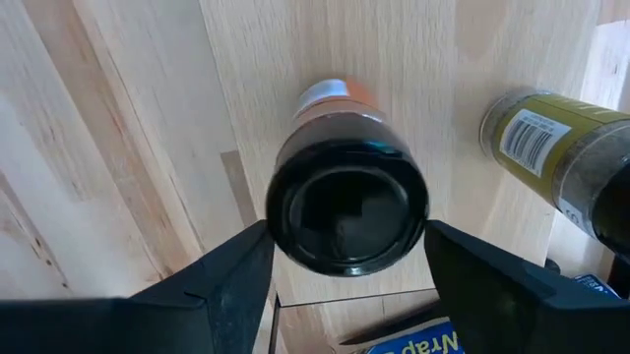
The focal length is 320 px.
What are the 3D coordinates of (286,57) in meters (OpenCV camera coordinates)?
(-0.018, -0.064, 0.167)

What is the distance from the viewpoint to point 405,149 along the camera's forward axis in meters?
0.10

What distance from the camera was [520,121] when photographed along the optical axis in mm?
153

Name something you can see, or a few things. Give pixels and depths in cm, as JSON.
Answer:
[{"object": "black-lidded orange spice jar", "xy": [346, 198], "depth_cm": 9.4}]

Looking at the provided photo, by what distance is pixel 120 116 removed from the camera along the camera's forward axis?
223 millimetres

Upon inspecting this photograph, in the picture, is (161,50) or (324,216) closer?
(324,216)

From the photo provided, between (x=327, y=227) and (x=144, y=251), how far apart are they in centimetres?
23.9

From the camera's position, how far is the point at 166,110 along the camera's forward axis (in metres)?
0.22

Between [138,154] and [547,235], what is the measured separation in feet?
0.98

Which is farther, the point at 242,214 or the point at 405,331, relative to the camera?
the point at 405,331

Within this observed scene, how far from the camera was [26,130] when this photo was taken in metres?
0.23

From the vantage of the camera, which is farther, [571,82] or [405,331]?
[405,331]

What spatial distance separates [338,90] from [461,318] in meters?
0.11

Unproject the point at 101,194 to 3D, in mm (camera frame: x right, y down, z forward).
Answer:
(-173, 12, 249)

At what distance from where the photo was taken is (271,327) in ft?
1.04

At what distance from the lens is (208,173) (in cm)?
24.3

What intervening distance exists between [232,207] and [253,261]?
0.18 metres

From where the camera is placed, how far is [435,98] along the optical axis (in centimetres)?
17.7
